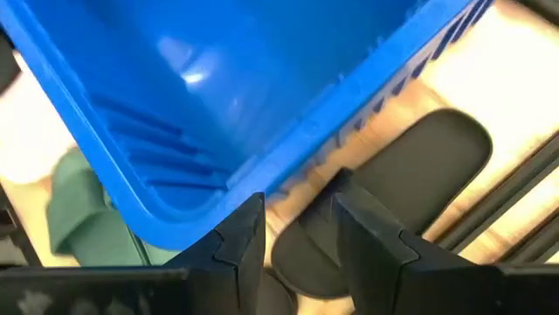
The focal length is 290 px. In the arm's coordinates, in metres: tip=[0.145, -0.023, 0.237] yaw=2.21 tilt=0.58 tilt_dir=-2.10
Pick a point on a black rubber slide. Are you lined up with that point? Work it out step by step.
Black rubber slide: at (417, 173)
Spot straight below the gripper: (337, 203)
Error right in the picture ≈ 0.089 m
Error up in the picture ≈ 0.032 m
Picture right, in the arm's axes = (cos(yaw), sin(yaw)) = (cos(2.21), sin(2.21)) = (-0.597, 0.803)
Picture up, in the arm's axes = (-sin(yaw), cos(yaw)) = (-0.803, -0.597)
Move = error right * picture right + error up * picture up = 0.089 * (-0.597, 0.803) + 0.032 * (-0.803, -0.597) = (-0.079, 0.052) m
Target = tip + move = (0.145, -0.023) + (-0.079, 0.052) = (0.066, 0.029) m
Distance to move = sqrt((-0.079)^2 + 0.052^2) = 0.095 m
Lined up (within 0.02 m)? 0.095 >= 0.02, so no
